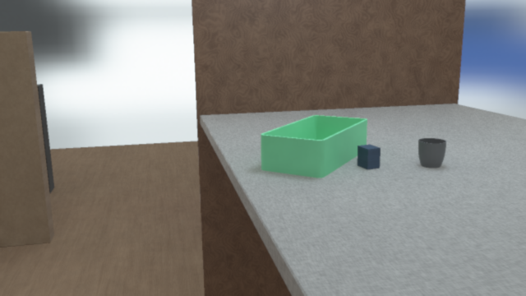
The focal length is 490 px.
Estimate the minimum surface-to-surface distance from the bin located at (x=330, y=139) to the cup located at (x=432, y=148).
12.9 centimeters
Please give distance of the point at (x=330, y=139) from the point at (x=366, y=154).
8.4 centimeters
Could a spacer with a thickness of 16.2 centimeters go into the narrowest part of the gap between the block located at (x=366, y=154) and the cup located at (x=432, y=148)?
nope
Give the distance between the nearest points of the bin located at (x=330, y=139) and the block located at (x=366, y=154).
2.6 centimeters
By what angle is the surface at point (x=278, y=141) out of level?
90°
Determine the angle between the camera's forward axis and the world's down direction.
77°
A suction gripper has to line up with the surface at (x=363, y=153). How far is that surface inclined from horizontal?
89°
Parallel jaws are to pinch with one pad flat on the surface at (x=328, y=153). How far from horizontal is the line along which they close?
0°
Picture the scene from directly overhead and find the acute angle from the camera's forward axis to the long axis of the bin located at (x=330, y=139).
30°
